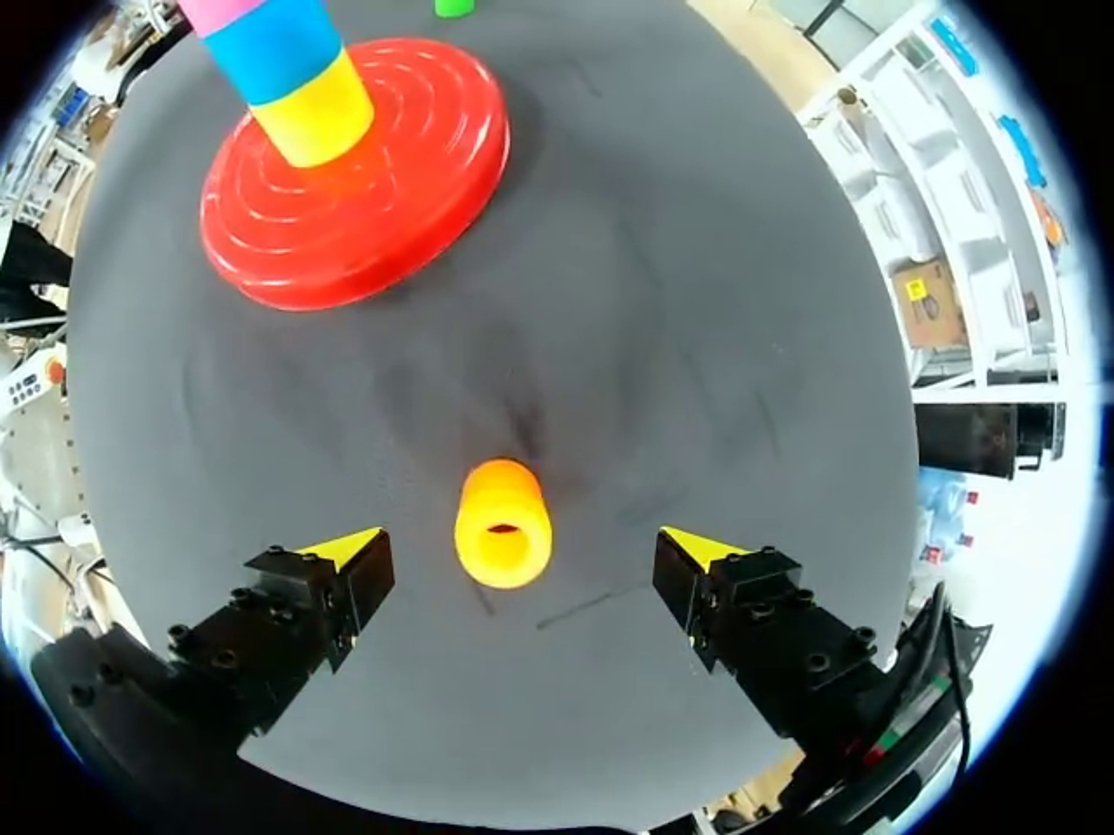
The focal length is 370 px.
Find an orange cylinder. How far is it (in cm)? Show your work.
Pixel: (505, 531)
Edge pixels: (456, 524), (550, 524)
Apparent span = 550 − 456 = 94 px
True span ≈ 2.6 cm
Distance = focal length × true span ÷ apparent span = 370 × 2.6 ÷ 94 = 10.2 cm
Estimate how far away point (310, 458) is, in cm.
14.0
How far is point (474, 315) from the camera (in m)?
0.146
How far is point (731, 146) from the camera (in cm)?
15.6
